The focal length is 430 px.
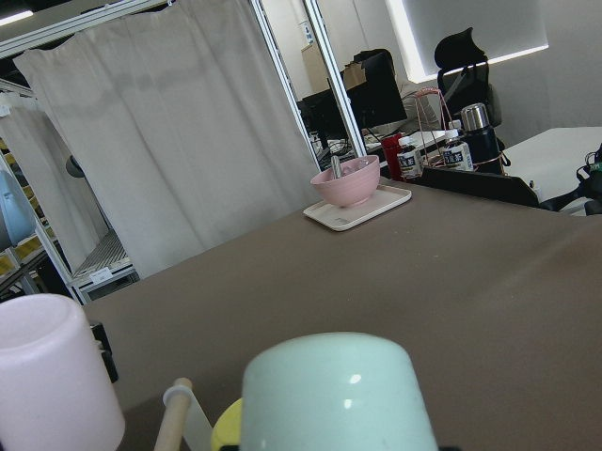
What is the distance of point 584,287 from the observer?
510mm

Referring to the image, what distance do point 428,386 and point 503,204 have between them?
0.490m

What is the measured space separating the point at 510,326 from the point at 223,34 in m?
1.722

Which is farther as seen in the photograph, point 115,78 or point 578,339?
point 115,78

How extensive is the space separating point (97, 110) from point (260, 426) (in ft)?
6.280

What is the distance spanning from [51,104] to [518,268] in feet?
5.905

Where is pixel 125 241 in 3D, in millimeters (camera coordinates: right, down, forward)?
(-743, 71, 1831)

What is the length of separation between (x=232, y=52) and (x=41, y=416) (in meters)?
1.836

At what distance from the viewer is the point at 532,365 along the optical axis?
0.431 m

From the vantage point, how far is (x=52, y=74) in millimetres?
1713

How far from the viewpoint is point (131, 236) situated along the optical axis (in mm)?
1834

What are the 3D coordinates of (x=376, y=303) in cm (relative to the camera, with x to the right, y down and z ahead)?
(11.3, 12.1, 65.8)

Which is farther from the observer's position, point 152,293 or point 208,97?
point 208,97

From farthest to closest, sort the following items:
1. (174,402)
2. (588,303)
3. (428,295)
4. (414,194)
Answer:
1. (414,194)
2. (428,295)
3. (588,303)
4. (174,402)

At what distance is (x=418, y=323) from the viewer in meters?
0.568

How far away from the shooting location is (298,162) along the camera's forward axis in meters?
1.980

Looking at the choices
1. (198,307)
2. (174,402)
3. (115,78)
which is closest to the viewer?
(174,402)

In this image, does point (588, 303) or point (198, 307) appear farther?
point (198, 307)

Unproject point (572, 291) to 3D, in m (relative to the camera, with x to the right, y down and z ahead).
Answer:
(0.318, 0.080, 0.511)

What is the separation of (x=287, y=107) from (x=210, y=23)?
1.534 ft

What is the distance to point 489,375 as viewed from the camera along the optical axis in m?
0.439

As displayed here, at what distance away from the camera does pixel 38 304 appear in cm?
24.9

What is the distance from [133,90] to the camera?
178.0cm
